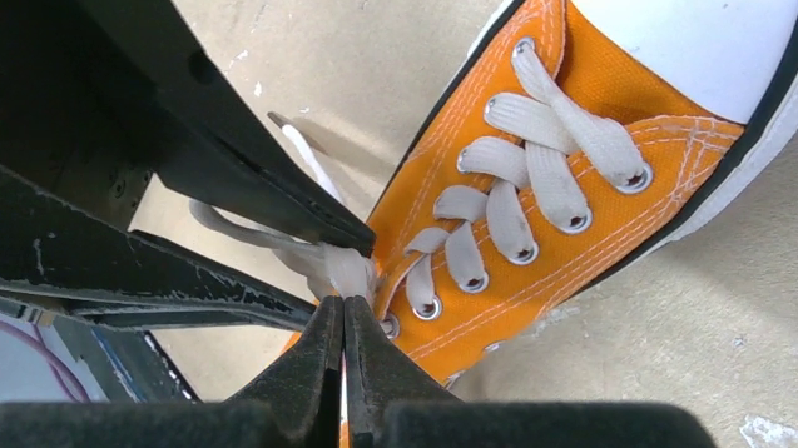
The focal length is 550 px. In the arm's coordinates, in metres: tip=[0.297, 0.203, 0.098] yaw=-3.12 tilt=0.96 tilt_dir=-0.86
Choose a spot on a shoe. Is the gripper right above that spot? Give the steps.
Shoe: at (639, 83)
Going straight down, the gripper lands at: (402, 284)
Gap right in the image ≈ 0.058 m
Gap up in the image ≈ 0.058 m
Image right, in the arm's axes = (cos(yaw), sin(yaw)) = (cos(-3.12), sin(-3.12)) = (-1.000, -0.022)
Image up, in the arm's axes = (-sin(yaw), cos(yaw)) = (0.022, -1.000)
Move = gap right × image right + gap up × image up = 0.058 × (-1.000, -0.022) + 0.058 × (0.022, -1.000) = (-0.057, -0.059) m
Target = tip + move = (0.297, 0.203) + (-0.057, -0.059) = (0.240, 0.144) m
Length of the move = √((-0.057)² + (-0.059)²) = 0.082 m
Lined up (within 0.02 m)? 0.082 ≥ 0.02, so no
